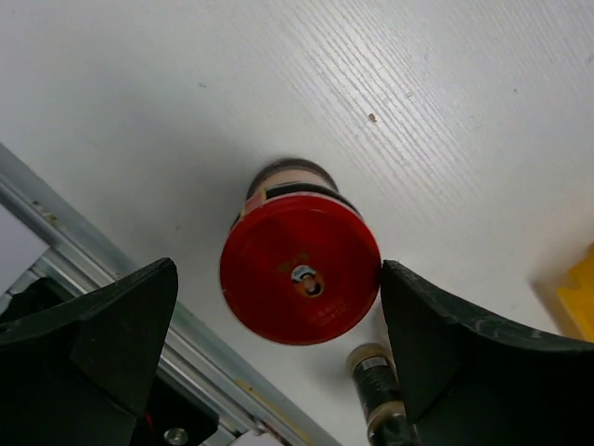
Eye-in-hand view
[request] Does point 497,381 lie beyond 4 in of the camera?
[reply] No.
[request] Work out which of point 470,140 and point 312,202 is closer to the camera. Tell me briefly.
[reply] Closer: point 312,202
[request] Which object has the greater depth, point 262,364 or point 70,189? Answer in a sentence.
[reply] The farther one is point 262,364.
